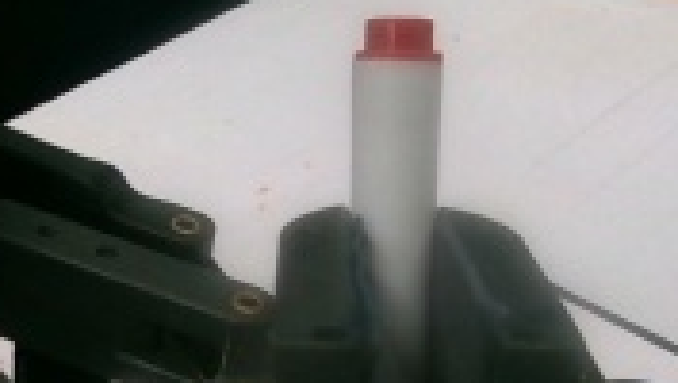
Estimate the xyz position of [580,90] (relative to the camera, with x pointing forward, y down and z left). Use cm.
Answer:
(37.3, -4.4, -10.6)

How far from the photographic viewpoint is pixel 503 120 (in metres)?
0.366

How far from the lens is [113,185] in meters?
0.134

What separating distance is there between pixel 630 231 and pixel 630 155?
4.8 centimetres

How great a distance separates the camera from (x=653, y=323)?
25.0 cm

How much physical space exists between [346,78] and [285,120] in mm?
44

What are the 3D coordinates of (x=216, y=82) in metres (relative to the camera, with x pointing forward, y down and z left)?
(0.457, -0.059, 0.067)

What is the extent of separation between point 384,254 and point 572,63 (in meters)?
0.320

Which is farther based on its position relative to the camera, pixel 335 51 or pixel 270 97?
pixel 335 51

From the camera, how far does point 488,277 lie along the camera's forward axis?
0.089 m

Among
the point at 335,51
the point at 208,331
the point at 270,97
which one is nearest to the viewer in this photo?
the point at 208,331

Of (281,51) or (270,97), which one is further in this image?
(281,51)

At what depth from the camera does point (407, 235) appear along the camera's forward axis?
10.2 cm

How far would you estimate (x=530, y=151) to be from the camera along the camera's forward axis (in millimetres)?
341

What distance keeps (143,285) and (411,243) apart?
0.036 m

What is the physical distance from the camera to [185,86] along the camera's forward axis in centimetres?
46.2

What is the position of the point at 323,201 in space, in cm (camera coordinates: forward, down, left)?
(34.0, 0.4, 0.6)

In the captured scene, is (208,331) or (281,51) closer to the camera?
(208,331)

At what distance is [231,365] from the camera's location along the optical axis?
0.109 metres

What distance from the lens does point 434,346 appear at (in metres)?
0.100

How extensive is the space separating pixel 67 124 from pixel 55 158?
33.7cm

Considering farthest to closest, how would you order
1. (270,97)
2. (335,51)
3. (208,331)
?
1. (335,51)
2. (270,97)
3. (208,331)

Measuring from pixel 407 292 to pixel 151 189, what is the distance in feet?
0.950
